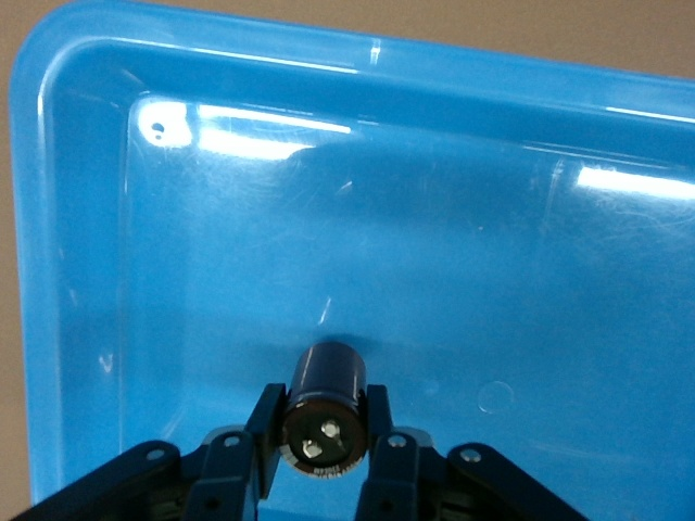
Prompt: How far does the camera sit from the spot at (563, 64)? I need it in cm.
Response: The spot at (563, 64) sits about 12.9 centimetres away.

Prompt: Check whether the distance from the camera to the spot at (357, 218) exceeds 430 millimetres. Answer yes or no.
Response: no

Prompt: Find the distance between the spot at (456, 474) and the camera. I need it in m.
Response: It's about 0.105 metres away.

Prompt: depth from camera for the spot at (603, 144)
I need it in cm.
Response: 15.5 centimetres, roughly.

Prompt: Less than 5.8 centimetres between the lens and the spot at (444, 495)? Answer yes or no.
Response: no

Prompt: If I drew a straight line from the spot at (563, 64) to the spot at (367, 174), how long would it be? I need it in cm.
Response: Somewhere around 7.5 centimetres.

